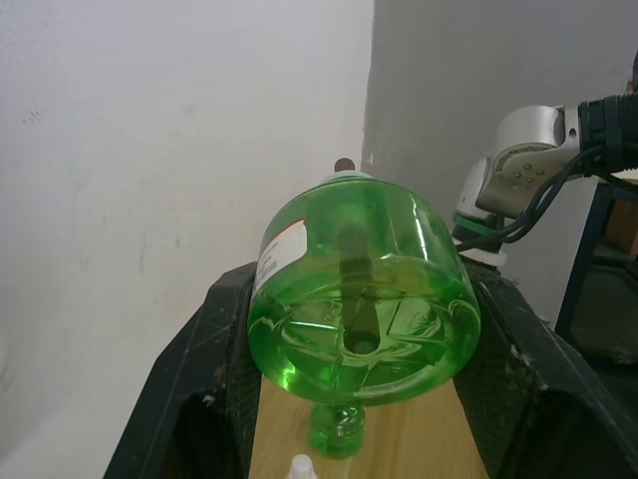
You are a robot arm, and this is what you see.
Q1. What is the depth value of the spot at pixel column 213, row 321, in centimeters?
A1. It's roughly 6.8 cm from the lens.

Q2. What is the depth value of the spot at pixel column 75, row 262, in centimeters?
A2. It's roughly 19.9 cm from the lens.

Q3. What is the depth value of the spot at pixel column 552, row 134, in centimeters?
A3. It's roughly 25.3 cm from the lens.

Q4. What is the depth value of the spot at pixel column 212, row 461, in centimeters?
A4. It's roughly 6.3 cm from the lens.

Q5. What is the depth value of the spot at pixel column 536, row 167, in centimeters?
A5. It's roughly 26.2 cm from the lens.

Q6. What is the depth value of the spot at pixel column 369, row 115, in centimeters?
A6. It's roughly 66.1 cm from the lens.

